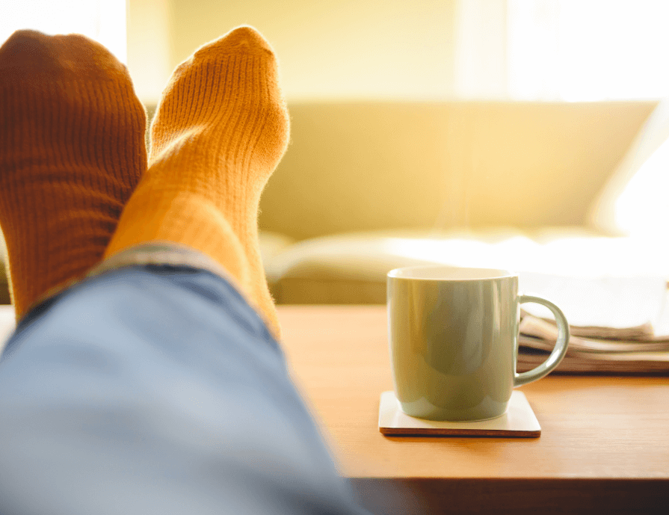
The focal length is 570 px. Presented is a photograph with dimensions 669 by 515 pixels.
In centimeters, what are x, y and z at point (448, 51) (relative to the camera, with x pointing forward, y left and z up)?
(267, -54, 97)

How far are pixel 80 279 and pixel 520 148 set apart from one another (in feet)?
4.65

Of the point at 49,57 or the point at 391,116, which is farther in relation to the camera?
the point at 391,116

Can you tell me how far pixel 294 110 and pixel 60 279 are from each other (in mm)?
1209

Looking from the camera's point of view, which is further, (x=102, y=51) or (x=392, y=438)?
(x=102, y=51)

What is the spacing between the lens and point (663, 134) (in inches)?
49.7

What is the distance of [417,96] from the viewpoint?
2.67 metres

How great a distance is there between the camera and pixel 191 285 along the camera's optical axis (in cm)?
26

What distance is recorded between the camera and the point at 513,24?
2.56 m

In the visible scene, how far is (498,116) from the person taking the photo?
1.53 m

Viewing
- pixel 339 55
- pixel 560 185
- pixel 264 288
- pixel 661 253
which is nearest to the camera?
pixel 264 288

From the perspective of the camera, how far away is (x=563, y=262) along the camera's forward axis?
102 centimetres

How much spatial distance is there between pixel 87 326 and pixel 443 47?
2.73m

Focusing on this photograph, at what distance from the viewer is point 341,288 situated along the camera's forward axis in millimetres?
1066

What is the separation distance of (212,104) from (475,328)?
481 mm

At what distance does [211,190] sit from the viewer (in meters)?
0.43

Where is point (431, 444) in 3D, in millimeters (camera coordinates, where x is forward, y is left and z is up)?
(342, -58, -112)

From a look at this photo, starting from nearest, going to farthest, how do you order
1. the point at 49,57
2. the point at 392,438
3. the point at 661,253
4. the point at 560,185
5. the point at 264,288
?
1. the point at 392,438
2. the point at 264,288
3. the point at 49,57
4. the point at 661,253
5. the point at 560,185

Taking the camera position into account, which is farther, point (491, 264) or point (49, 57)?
point (491, 264)

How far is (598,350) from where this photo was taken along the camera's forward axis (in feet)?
1.56

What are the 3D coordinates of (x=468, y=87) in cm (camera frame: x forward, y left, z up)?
(268, -63, 81)

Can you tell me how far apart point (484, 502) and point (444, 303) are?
0.36ft

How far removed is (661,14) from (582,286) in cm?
203
